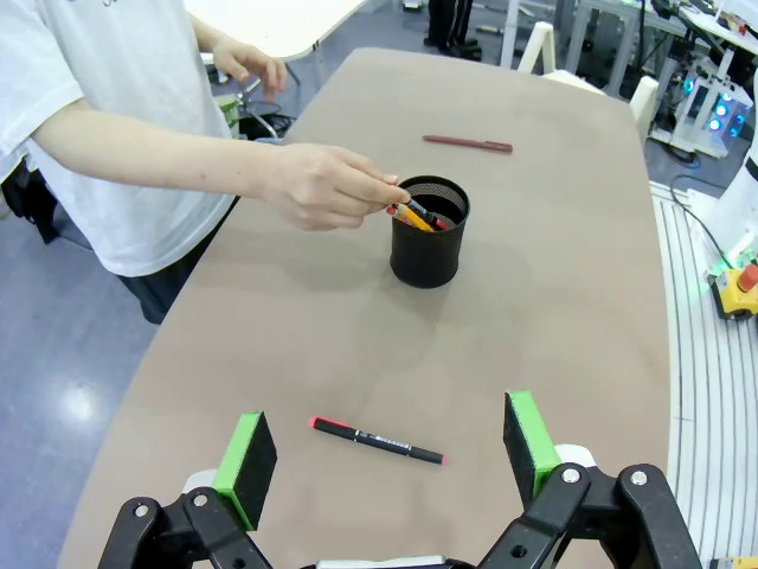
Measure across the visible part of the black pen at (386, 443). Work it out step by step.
Actual size ≈ 13.7 cm
Opposite edges: (310, 420), (446, 462)
Apparent size = √((446 - 310)² + (462 - 420)²) = 142 px
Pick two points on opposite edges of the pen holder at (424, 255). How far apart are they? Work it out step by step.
Actual size ≈ 12.4 cm
Opposite edges: (416, 285), (438, 177)
Apparent size = √((438 - 416)² + (285 - 177)²) = 110 px
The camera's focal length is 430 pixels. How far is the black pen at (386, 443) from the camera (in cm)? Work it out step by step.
Distance from the camera = focal length × actual size / apparent size = 430 × 13.7 / 142 = 41.5 cm
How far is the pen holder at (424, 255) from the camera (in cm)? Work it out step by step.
Distance from the camera = focal length × actual size / apparent size = 430 × 12.4 / 110 = 48.5 cm
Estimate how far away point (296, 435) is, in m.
0.408
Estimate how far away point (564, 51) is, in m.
2.356
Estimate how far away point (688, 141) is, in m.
2.074
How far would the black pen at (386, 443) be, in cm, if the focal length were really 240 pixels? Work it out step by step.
Distance from the camera = focal length × actual size / apparent size = 240 × 13.7 / 142 = 23.2 cm
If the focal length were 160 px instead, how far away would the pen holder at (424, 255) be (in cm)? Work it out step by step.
Distance from the camera = focal length × actual size / apparent size = 160 × 12.4 / 110 = 18.0 cm
